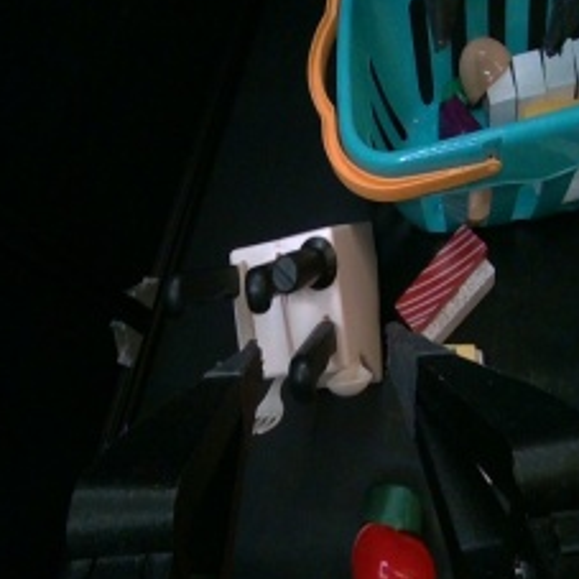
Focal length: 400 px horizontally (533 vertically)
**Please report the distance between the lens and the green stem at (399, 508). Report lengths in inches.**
10 in.

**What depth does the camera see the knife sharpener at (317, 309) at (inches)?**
10 in.

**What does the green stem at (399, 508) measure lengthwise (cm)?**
4 cm.

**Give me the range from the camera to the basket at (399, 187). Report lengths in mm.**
244 mm.

